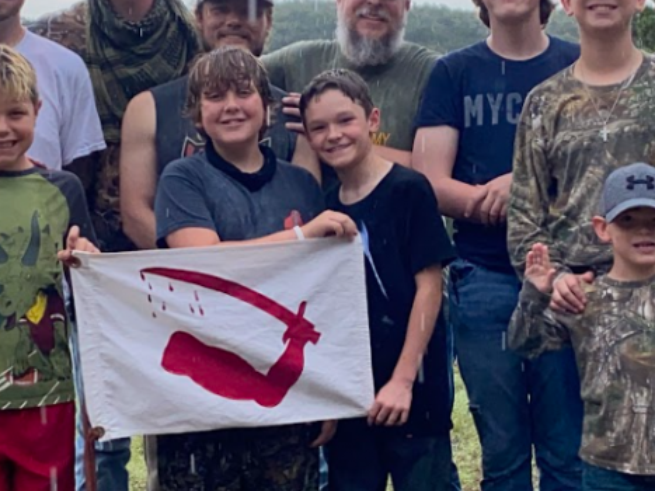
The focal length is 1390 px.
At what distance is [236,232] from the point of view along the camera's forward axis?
511 centimetres

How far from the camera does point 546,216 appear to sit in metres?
5.10

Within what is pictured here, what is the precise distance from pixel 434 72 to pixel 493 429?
55.7 inches

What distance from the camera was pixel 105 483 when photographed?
5.78m

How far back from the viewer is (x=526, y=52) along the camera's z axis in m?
5.50

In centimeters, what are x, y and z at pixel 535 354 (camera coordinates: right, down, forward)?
(75, 39, 504)

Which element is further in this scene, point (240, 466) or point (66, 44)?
point (66, 44)

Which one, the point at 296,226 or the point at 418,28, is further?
the point at 418,28

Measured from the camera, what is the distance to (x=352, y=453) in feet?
16.9

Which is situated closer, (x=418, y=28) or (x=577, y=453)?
(x=577, y=453)

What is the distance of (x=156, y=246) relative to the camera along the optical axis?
17.7 ft

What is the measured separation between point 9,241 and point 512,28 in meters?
2.10

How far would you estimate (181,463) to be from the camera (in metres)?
5.03

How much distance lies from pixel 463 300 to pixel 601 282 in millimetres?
721

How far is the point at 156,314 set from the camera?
5071 millimetres

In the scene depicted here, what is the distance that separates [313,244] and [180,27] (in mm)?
1444

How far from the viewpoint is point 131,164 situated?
217 inches

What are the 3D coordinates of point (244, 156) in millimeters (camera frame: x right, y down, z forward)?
(-302, -325, 5101)

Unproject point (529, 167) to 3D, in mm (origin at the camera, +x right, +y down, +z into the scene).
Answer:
(735, -283, 5089)

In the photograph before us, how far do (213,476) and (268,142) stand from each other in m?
1.27

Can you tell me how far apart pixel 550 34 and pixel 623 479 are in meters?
1.88
